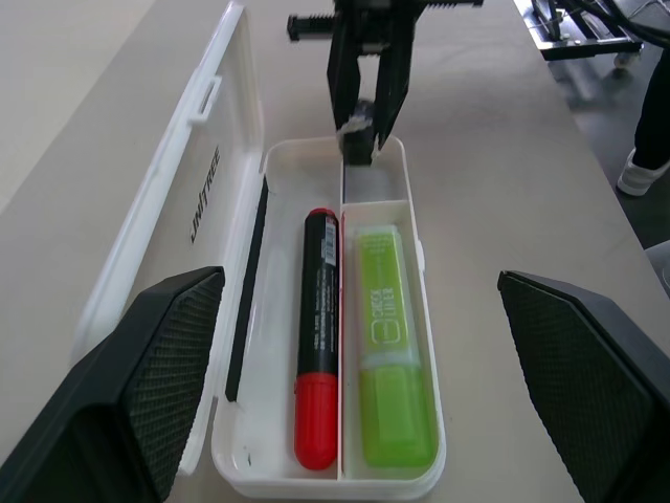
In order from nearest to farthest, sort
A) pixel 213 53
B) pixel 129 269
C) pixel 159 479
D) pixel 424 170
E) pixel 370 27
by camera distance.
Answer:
pixel 159 479
pixel 129 269
pixel 213 53
pixel 370 27
pixel 424 170

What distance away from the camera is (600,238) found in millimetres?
214

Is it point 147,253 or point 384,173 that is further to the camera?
point 384,173

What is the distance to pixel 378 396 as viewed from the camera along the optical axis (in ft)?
0.523

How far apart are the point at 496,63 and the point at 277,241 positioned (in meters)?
0.240

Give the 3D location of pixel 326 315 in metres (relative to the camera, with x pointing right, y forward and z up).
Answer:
(-0.004, 0.182, -0.027)

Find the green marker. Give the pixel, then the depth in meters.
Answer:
(393,340), 0.173 meters

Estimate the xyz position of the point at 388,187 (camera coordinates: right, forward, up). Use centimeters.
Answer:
(3.2, 24.6, 4.0)

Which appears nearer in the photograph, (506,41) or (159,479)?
(159,479)

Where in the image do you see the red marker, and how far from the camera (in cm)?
(319, 335), 17.6 cm

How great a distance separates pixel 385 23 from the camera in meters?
0.207

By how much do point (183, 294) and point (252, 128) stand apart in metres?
0.180

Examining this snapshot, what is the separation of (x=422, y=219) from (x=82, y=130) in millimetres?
280

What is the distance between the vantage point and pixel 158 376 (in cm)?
6.7

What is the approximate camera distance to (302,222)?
0.773 ft

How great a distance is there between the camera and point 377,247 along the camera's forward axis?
20.6cm

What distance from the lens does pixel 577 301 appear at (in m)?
0.075

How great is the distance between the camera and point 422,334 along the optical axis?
173 millimetres

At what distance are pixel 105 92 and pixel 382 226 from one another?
29.8 centimetres
